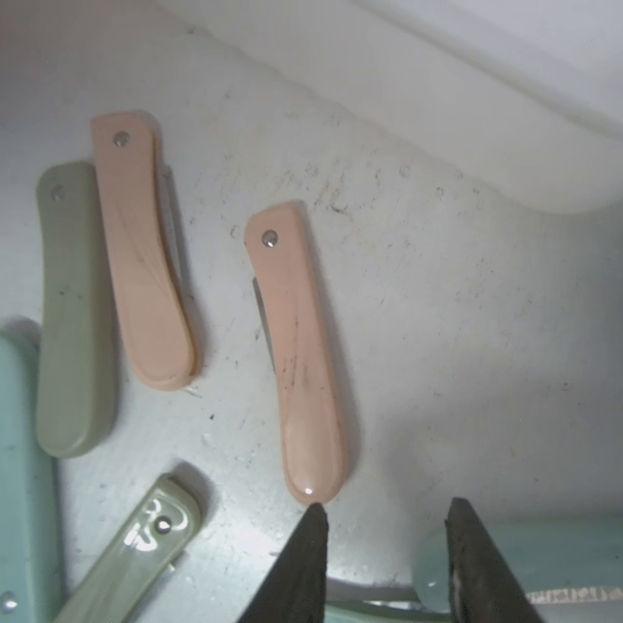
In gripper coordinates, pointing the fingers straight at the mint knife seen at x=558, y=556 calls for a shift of 67 mm to the right and 35 mm down.
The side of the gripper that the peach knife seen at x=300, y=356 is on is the left.
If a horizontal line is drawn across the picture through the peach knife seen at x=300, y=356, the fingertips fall below it.
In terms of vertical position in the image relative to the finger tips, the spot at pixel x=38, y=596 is further down.
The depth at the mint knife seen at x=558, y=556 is 121 mm.
